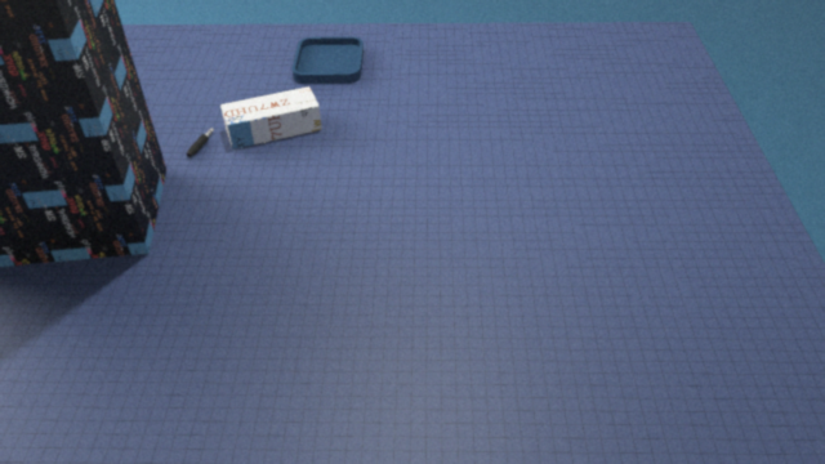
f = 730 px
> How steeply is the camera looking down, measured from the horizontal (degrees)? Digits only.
43
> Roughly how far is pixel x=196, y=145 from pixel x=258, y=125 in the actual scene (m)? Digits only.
0.058
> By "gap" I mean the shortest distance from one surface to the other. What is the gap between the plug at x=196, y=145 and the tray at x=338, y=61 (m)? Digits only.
0.110
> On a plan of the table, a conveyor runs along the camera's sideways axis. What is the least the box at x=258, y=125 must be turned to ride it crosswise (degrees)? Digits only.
70
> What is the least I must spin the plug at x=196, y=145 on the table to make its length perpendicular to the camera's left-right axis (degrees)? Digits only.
19
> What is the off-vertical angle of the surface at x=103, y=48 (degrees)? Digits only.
0
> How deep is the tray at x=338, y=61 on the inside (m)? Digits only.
0.008
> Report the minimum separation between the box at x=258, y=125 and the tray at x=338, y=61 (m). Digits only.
0.048
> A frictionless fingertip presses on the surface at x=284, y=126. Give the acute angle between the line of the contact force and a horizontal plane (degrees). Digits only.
0
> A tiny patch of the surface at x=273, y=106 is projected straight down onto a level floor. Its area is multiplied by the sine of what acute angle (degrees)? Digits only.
90
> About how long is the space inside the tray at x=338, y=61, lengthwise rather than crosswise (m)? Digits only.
0.072
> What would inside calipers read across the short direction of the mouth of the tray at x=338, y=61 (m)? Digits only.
0.063
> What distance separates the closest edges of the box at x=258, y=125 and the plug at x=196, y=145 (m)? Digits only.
0.011
